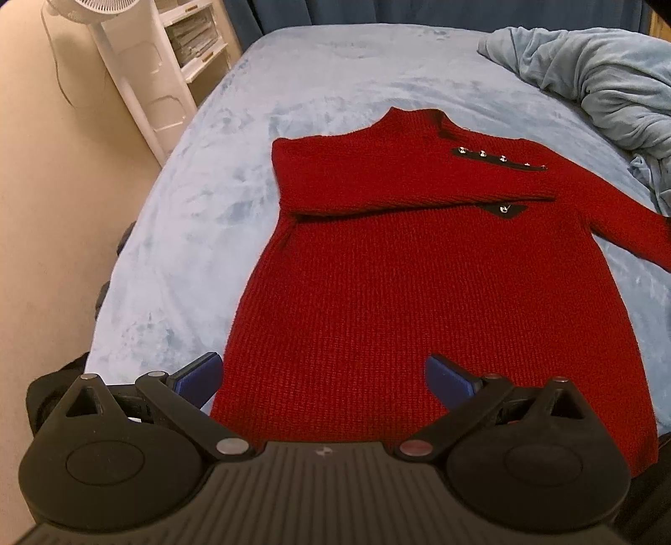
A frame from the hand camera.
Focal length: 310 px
Checking: how far is the surface at 378,319 from the surface at 253,332?
That's roughly 0.128 metres.
Checking: how far is the surface at 79,333 from my camera right now?
0.719 metres.
From where this photo was taken, how far away is the surface at 223,306?
It's about 0.349 metres away.
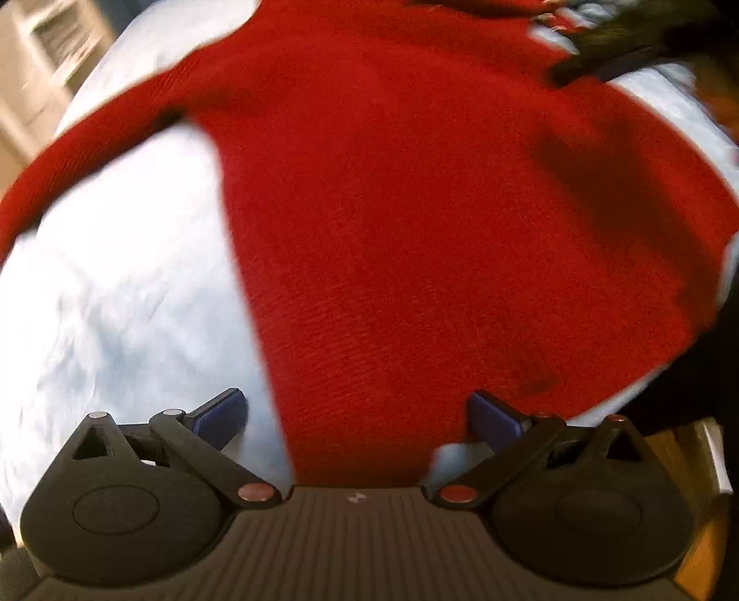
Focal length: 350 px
Checking: how far is the surface at 160,455 from the surface at 143,417?
That's roughly 0.104 metres.
Checking: how far is the surface at 250,526 from my camera right now?
0.051 metres.
From where this photo was taken, how far away is the surface at 143,417?
It's about 0.162 metres away.
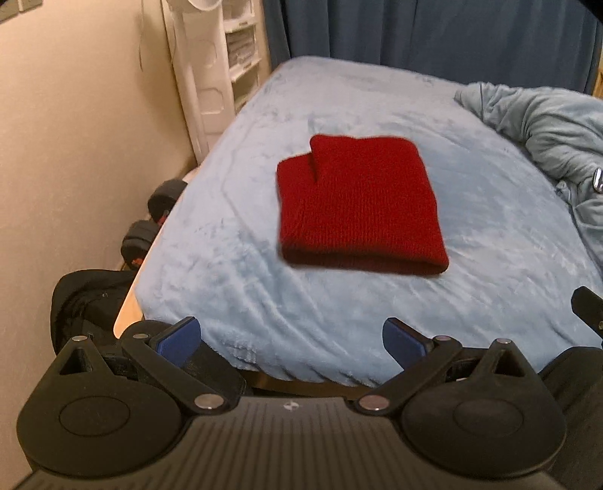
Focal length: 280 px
Checking: how far is the surface at 426,106 from the surface at 281,42?
That's roughly 0.907 metres.
Checking: how far is the surface at 281,42 from my camera right now?
1.217 metres.
From where this photo was taken, how far away is the surface at 426,106?
It's about 0.864 metres away.
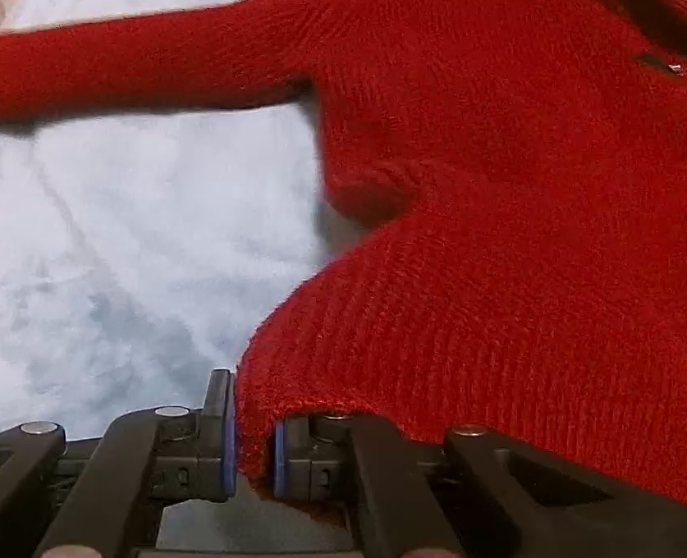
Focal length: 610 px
Checking: how far is the surface at 165,141 from the surface at 142,42?
That's roughly 0.072 metres.
Checking: how far is the surface at 477,117 from my camera right now?
0.375 metres.
From where this photo was taken, how far away is the surface at 538,38?
It's about 0.436 metres away.
